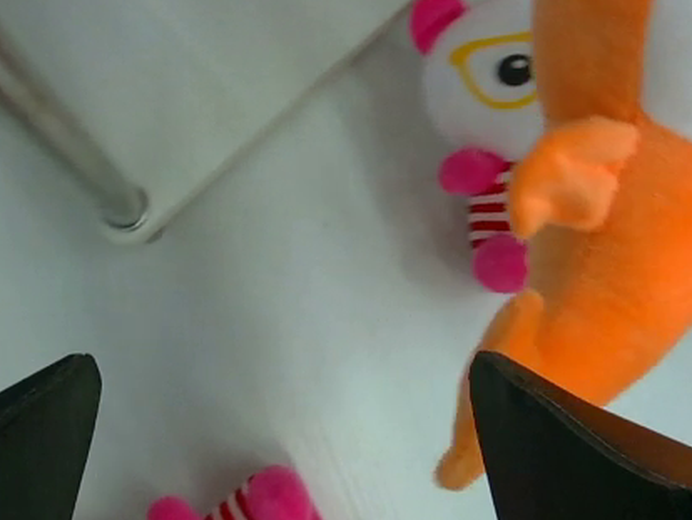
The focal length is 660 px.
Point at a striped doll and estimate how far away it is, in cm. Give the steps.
Pixel: (478, 89)
Edge pixels: (470, 5), (493, 290)
Span in pixels = sqrt((493 - 470)^2 + (290 - 5)^2) = 286 px
Actual span: about 17.3 cm
Depth = focal length * actual span / span in pixels = 660 * 17.3 / 286 = 39.9 cm
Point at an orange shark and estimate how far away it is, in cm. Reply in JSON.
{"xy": [661, 181], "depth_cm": 16.7}
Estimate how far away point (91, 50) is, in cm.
39.2
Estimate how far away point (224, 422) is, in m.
0.435
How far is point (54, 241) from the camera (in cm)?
44.5
